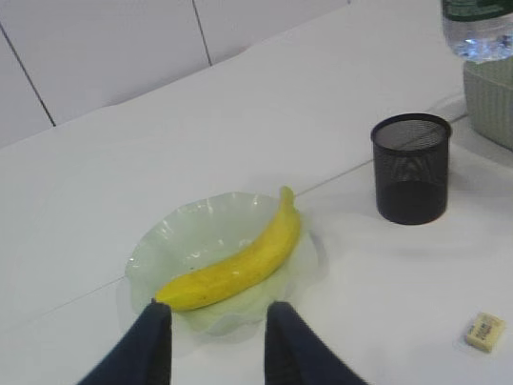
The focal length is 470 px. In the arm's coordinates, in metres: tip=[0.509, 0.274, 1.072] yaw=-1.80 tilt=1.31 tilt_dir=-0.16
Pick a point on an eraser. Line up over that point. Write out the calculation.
Eraser: pixel (484, 331)
Going straight down, the gripper lands: below the picture
Error right in the picture ≈ 0.177 m
Error up in the picture ≈ 0.198 m
Picture right, in the arm's axes = (cos(yaw), sin(yaw)) = (cos(-1.80), sin(-1.80)) = (-0.227, -0.974)
Picture up, in the arm's axes = (-sin(yaw), cos(yaw)) = (0.974, -0.227)
Move = error right × picture right + error up × picture up = 0.177 × (-0.227, -0.974) + 0.198 × (0.974, -0.227) = (0.153, -0.217) m
New position = tip + move = (0.509, 0.274) + (0.153, -0.217) = (0.662, 0.057) m
Distance to move = √(0.153² + (-0.217)²) = 0.266 m
Already lined up (within 0.02 m)? 0.266 ≥ 0.02, so no
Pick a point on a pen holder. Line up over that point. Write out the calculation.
Pen holder: pixel (411, 167)
Going straight down, the gripper lands: below the picture
Error right in the picture ≈ 0.168 m
Error up in the picture ≈ 0.360 m
Picture right, in the arm's axes = (cos(yaw), sin(yaw)) = (cos(-1.80), sin(-1.80)) = (-0.227, -0.974)
Picture up, in the arm's axes = (-sin(yaw), cos(yaw)) = (0.974, -0.227)
Move = error right × picture right + error up × picture up = 0.168 × (-0.227, -0.974) + 0.360 × (0.974, -0.227) = (0.313, -0.245) m
New position = tip + move = (0.509, 0.274) + (0.313, -0.245) = (0.822, 0.029) m
Distance to move = √(0.313² + (-0.245)²) = 0.397 m
Already lined up (within 0.02 m)? 0.397 ≥ 0.02, so no
